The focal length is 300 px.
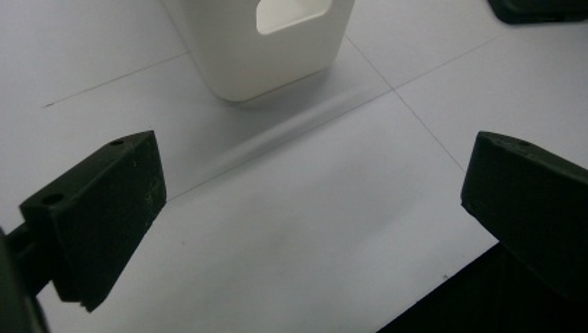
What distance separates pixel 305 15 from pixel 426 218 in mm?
124

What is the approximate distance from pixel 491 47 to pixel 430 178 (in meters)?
0.125

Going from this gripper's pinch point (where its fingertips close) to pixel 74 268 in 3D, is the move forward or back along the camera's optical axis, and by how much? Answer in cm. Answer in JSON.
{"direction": "back", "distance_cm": 5.2}

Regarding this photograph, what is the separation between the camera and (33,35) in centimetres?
20.5

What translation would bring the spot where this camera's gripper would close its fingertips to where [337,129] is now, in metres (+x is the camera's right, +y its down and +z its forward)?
(0.022, -0.018, 0.078)

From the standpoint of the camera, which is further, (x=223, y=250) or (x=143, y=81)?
(x=143, y=81)

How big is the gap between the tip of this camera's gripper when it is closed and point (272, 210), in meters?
0.063

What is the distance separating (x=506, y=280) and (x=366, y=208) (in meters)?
0.077

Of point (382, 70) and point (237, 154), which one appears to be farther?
point (382, 70)

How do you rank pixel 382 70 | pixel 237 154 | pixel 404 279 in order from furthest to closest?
pixel 382 70
pixel 237 154
pixel 404 279

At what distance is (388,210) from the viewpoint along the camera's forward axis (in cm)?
16.5

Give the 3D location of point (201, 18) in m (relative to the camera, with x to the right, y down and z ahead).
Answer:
(-0.039, -0.063, 0.127)

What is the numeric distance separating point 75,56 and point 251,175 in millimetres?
148

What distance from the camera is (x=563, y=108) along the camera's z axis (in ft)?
0.661

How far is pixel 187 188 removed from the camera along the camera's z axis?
0.165 m

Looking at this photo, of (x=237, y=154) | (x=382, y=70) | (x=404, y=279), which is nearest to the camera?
(x=404, y=279)

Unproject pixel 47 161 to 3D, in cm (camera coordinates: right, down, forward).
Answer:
(-13.8, -0.3, 16.7)

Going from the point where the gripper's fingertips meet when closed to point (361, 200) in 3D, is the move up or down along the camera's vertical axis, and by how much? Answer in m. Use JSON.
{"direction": "down", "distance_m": 0.023}

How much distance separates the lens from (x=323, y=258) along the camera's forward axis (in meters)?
0.153

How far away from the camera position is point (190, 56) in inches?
8.06

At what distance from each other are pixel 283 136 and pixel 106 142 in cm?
10.4

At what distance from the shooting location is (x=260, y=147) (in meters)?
0.177

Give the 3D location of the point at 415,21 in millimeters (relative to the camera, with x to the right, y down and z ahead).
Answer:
(93, -112, 230)

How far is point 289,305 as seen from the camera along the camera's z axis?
14.3cm

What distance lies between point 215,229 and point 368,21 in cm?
18.7

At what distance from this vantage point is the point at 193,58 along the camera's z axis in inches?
7.98

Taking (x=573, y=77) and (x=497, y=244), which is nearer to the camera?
(x=497, y=244)
